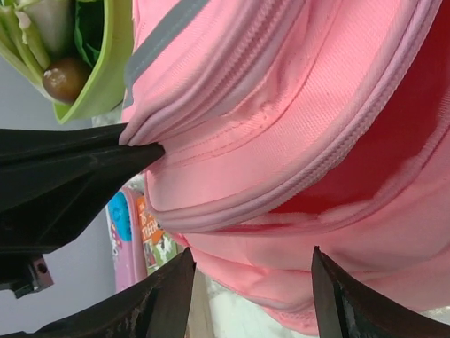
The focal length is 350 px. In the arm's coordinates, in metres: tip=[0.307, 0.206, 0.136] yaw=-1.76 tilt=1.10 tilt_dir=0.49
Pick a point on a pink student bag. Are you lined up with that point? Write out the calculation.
Pink student bag: pixel (302, 95)
Spot straight below the gripper: (322, 247)
Offset right in the image ≈ 0.024 m (as if seen from straight overhead; perspective puts the point's pixel left of the landing spot)
Offset up in the image ≈ 0.065 m
Image right, in the arm's axes = (cos(yaw), sin(yaw)) = (cos(-1.76), sin(-1.76)) = (-0.188, -0.982)
Image up, in the arm's axes = (-sin(yaw), cos(yaw)) = (0.982, -0.188)
Move = offset right × image right + offset up × image up = 0.024 × (-0.188, -0.982) + 0.065 × (0.982, -0.188) = (0.059, -0.036) m
New position = tip + move = (0.307, 0.206) + (0.059, -0.036) = (0.366, 0.170) m
Distance to move = √(0.059² + (-0.036)²) = 0.069 m
Lined up (within 0.02 m)? 0.069 ≥ 0.02, so no
